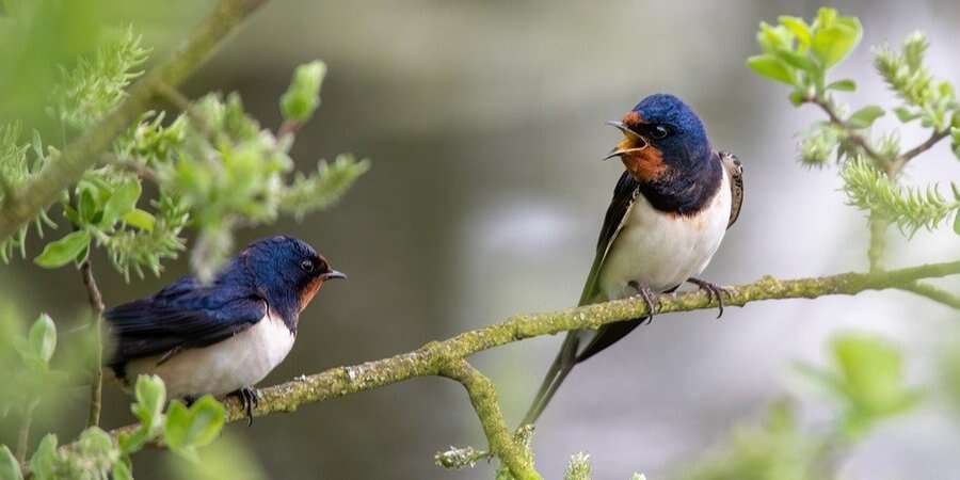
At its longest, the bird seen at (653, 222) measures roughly 16.5 cm.
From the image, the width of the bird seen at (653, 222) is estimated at 5.4 cm.
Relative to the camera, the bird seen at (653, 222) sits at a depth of 95.3 cm.
